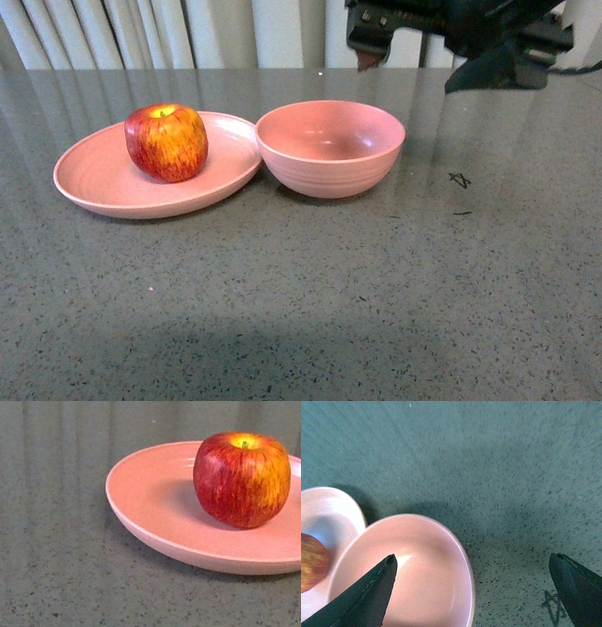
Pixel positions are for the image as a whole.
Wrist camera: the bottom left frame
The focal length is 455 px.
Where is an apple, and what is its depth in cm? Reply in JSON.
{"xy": [242, 477], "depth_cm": 31.0}
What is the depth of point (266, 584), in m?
0.29
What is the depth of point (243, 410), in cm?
63.3
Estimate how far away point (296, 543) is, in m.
0.33
